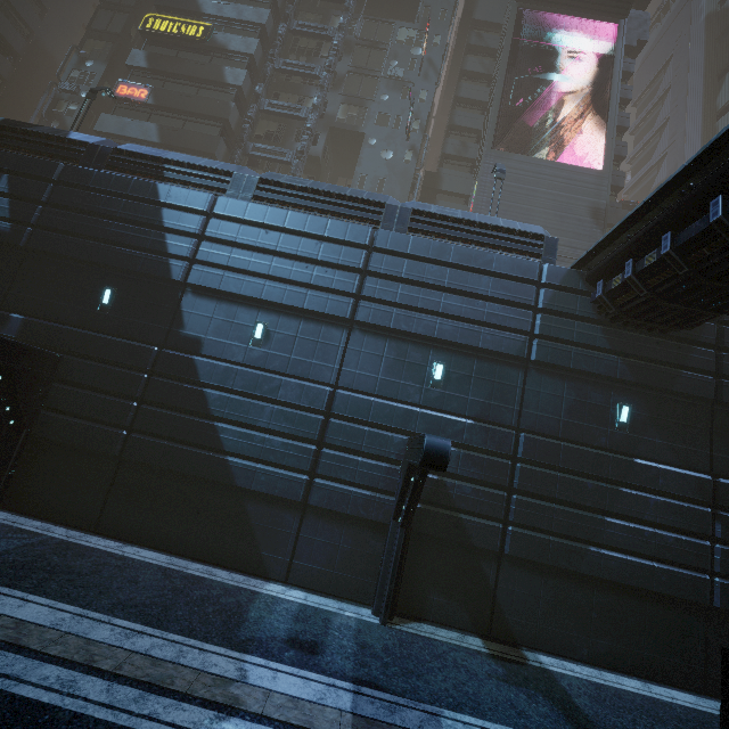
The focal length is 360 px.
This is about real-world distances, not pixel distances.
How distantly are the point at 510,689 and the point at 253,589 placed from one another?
21.7ft

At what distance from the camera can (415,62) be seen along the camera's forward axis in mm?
30828

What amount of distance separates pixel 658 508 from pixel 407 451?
303 inches

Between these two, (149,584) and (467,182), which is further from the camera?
(467,182)

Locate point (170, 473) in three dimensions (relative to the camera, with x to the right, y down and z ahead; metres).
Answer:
(-6.06, 3.39, 11.38)

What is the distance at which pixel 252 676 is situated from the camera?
6.54 meters

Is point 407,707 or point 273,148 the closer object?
point 407,707

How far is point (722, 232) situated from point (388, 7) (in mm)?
39795

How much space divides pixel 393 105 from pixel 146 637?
35.4 m

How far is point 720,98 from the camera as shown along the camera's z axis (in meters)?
43.4

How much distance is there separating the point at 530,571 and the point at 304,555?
667 centimetres

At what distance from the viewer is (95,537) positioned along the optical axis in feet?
35.4

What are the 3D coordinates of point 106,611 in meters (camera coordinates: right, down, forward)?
(-5.23, 5.00, 7.39)

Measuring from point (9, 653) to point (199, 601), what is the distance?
347 centimetres

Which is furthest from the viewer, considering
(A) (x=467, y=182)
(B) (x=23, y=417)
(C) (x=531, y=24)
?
(C) (x=531, y=24)

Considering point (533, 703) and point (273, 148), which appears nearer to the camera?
point (533, 703)

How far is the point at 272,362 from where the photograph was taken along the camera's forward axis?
1216cm

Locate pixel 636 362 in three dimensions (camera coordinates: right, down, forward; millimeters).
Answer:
(8862, -56, 11891)

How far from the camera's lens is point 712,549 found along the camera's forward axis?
10789mm

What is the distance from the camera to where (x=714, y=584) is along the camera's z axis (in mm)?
10508

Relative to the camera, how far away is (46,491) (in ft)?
37.0

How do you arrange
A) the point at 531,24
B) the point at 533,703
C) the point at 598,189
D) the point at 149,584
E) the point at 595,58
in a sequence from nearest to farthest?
the point at 533,703, the point at 149,584, the point at 598,189, the point at 595,58, the point at 531,24

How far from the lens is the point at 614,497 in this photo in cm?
1098
